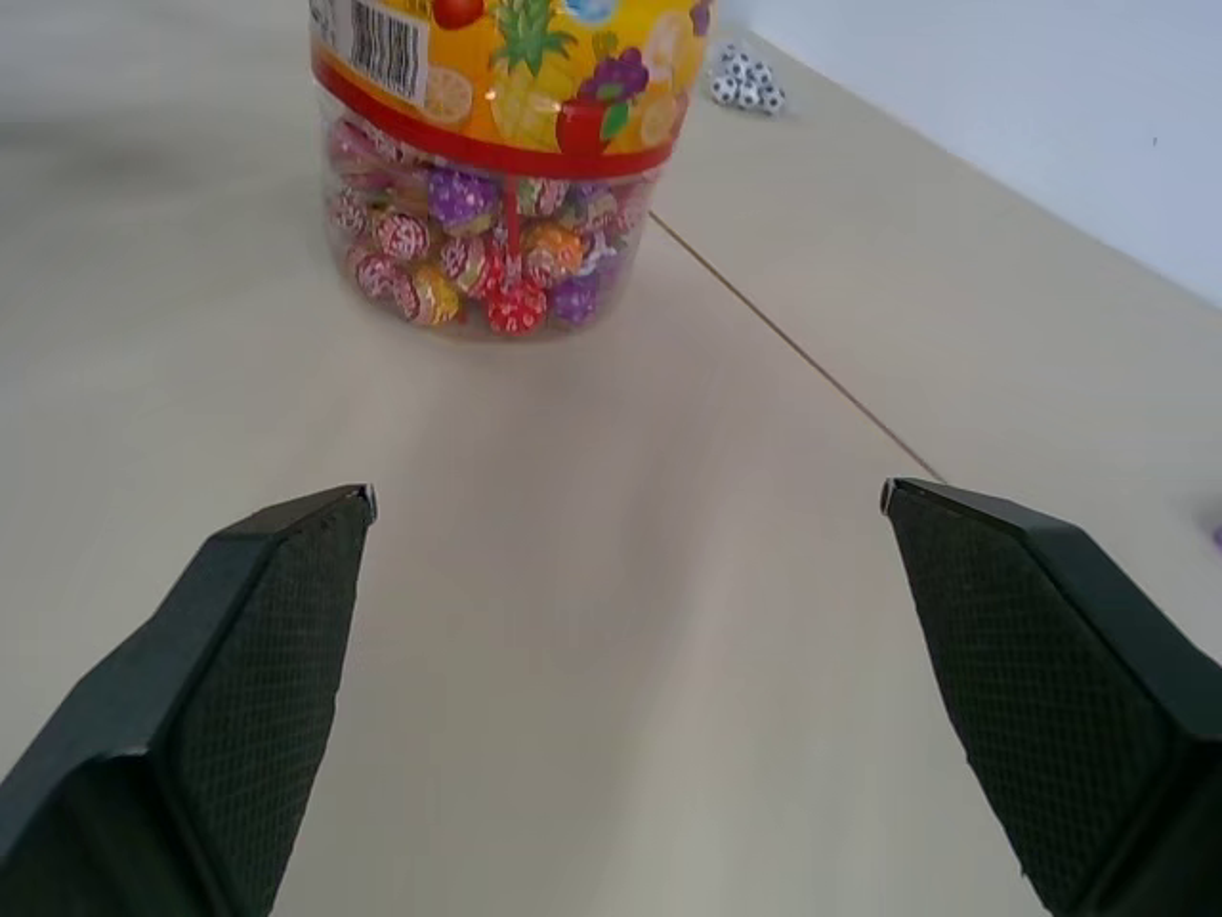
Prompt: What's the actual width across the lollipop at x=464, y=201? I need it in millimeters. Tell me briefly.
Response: Width-wise, the lollipop at x=464, y=201 comes in at 22 mm.

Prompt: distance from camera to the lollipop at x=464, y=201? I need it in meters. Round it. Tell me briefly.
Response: Along the camera's viewing axis, the lollipop at x=464, y=201 is 0.25 m out.

